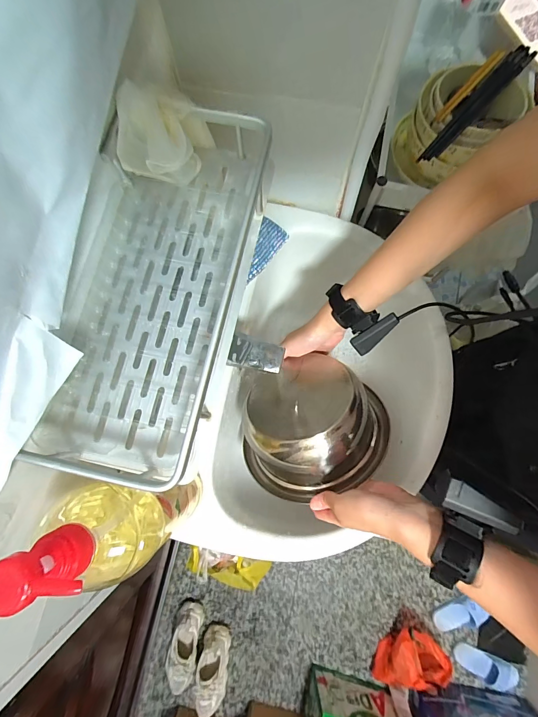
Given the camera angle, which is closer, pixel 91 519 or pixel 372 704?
pixel 91 519

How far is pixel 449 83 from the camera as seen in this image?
47.0cm

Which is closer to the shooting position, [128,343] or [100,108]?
[100,108]

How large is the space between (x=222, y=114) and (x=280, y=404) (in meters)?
0.36

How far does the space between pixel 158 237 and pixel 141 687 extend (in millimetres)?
1744

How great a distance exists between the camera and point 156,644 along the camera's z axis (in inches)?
48.17

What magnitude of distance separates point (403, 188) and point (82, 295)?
0.47 m

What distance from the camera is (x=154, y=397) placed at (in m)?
0.28

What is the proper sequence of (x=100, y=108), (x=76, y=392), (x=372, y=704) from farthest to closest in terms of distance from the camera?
1. (x=372, y=704)
2. (x=76, y=392)
3. (x=100, y=108)

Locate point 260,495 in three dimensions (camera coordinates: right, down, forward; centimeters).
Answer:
(-1.3, 20.7, 49.4)

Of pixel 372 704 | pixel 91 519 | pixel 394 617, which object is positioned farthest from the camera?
pixel 394 617

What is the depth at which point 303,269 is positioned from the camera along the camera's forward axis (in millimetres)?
562

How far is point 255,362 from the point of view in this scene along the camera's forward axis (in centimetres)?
40.6

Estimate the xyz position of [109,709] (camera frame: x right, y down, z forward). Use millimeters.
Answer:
(-528, 1165, 1088)

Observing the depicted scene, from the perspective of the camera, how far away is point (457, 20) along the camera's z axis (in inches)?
22.40

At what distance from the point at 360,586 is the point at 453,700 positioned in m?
0.46

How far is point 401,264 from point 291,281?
0.24 m

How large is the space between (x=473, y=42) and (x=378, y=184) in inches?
15.45

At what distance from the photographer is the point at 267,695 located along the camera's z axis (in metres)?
1.23

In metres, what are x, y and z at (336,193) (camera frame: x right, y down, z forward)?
(0.099, -0.241, 0.480)

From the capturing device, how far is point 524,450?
1.400 feet

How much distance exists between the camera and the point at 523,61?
1.475ft

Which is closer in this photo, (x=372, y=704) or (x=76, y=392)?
(x=76, y=392)
